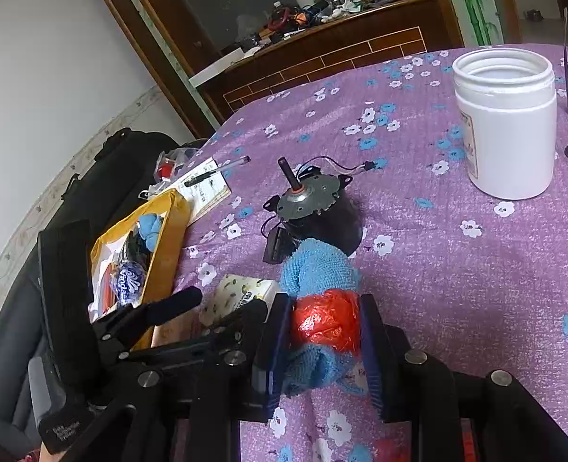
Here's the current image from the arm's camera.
Between pixel (87, 101) and pixel (129, 112), the nearer to the camera turns out to be pixel (87, 101).
The depth of pixel (315, 399) is 17 cm.
The z-distance from the camera to pixel (386, 183) is 28 cm.
The distance between the lens and pixel (265, 177) is 40 cm.
